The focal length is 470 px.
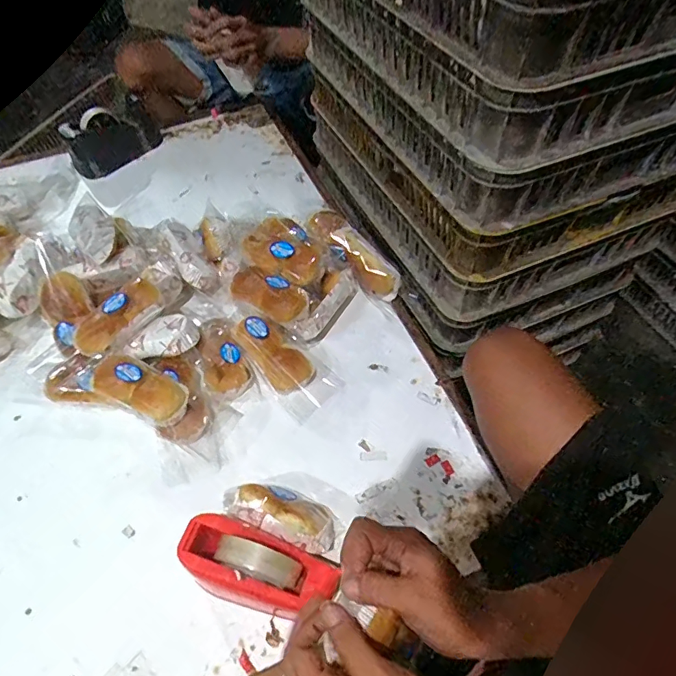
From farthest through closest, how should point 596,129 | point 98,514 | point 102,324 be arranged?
point 102,324 > point 98,514 > point 596,129

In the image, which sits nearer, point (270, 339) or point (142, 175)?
point (270, 339)

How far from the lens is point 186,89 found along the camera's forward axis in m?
1.277

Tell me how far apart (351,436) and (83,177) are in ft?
3.065

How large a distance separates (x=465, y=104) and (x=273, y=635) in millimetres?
634

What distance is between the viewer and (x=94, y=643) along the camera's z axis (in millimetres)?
545

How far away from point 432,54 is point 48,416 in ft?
2.369

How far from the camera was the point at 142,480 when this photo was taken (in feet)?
2.154

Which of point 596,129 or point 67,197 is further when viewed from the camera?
point 67,197

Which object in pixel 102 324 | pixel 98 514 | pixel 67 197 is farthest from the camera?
pixel 67 197

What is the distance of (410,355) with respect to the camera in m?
0.753

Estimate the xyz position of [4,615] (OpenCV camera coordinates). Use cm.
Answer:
(-40.0, 33.3, 56.3)

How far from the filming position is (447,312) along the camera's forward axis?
0.718 metres

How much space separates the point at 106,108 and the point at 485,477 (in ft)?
3.779

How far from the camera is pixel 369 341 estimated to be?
0.766 meters

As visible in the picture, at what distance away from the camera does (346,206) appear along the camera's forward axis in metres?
0.952

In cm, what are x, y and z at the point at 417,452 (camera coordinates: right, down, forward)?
(11.3, 16.2, 66.1)

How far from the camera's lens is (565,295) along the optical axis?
2.564 ft

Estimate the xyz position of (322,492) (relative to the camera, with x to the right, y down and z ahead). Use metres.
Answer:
(-0.021, 0.209, 0.633)

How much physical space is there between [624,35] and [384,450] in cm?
56.3

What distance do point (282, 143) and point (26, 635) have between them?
104.9 centimetres

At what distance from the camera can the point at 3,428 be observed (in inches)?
27.59

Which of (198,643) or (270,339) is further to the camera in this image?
(270,339)
